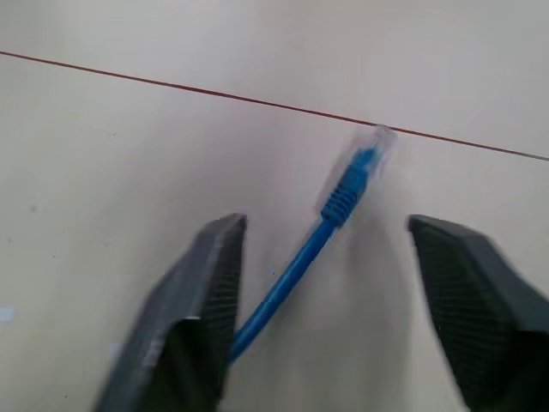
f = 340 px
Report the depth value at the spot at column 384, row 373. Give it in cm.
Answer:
9.4 centimetres
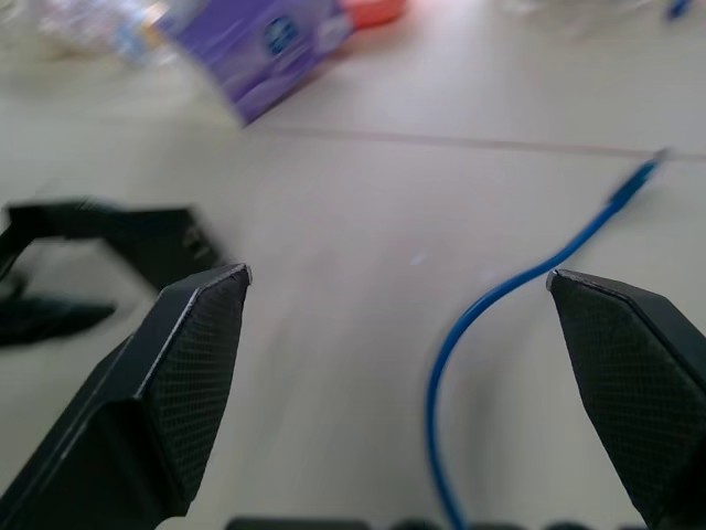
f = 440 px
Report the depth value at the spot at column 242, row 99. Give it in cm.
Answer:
31.6 centimetres
